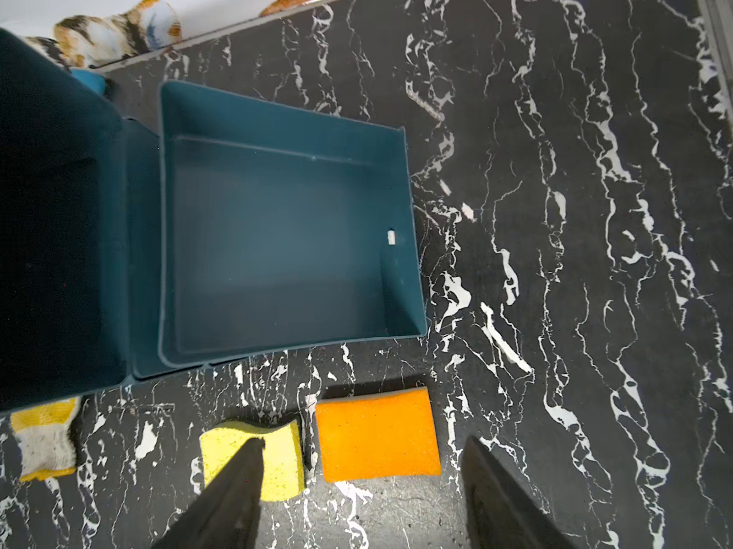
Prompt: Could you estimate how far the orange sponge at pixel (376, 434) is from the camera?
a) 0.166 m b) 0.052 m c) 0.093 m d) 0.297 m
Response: d)

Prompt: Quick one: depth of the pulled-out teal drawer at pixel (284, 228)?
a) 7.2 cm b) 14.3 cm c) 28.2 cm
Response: c)

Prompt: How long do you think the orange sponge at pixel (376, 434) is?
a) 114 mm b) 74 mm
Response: a)

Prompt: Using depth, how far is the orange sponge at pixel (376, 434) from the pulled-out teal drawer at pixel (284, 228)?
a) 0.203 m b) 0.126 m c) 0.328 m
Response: a)

